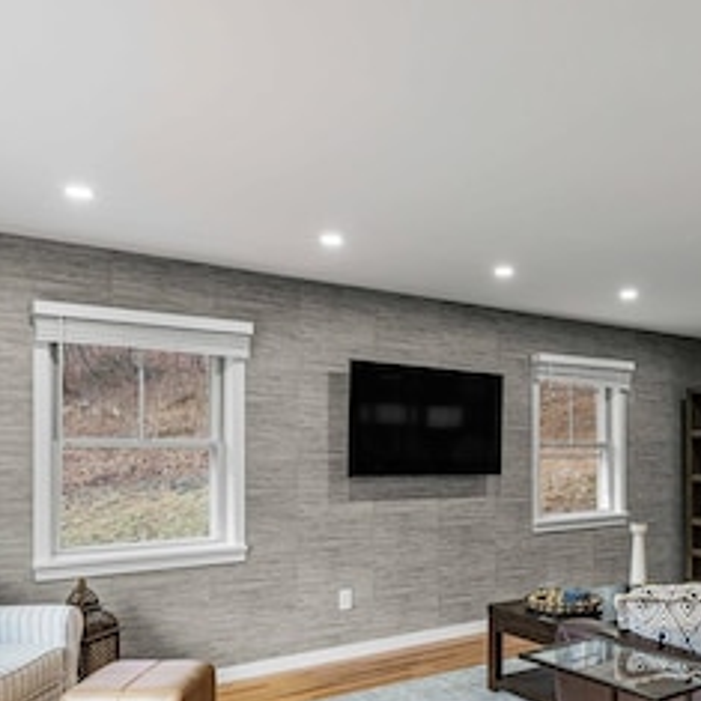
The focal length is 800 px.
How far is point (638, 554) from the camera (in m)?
4.859
